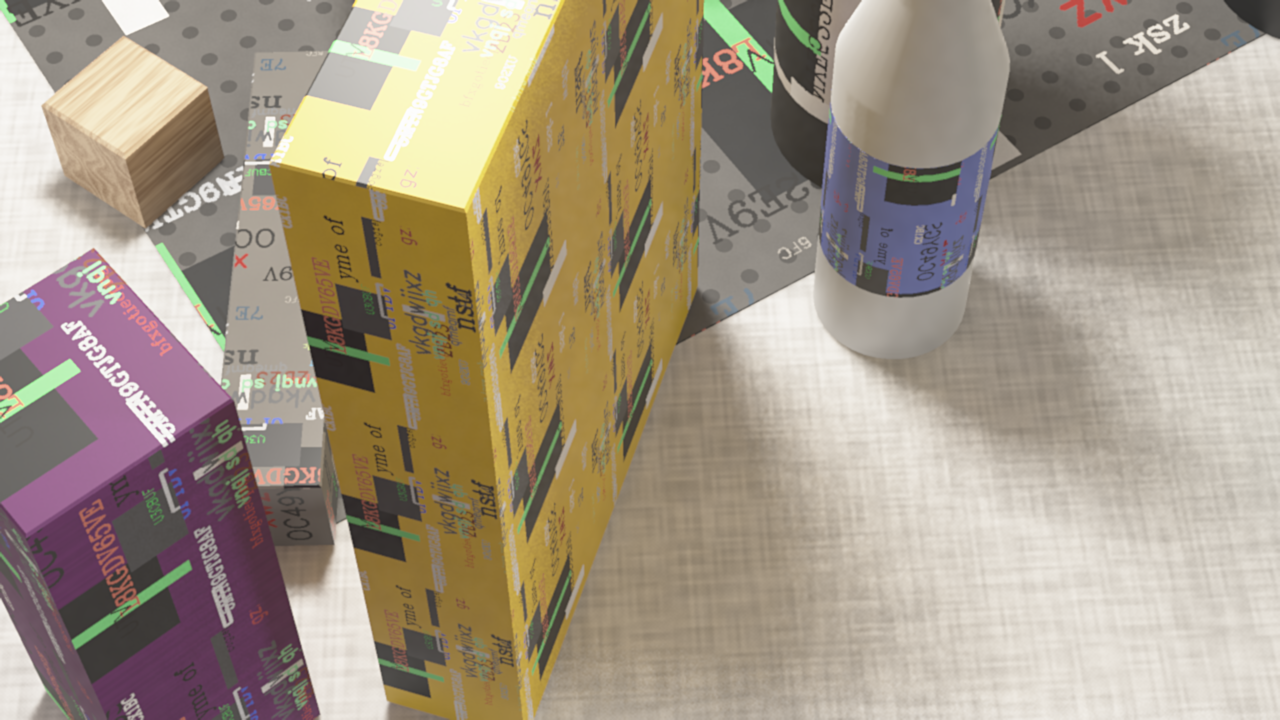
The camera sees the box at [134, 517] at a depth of 25.0 inches.
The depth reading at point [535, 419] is 26.6 inches.
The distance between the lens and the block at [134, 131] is 34.9 inches.
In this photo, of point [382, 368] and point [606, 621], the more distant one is point [606, 621].
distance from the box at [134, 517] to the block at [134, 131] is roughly 11.4 inches
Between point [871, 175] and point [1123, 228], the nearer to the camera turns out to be point [871, 175].
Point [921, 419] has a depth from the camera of 34.0 inches.
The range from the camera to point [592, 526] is 31.8 inches.
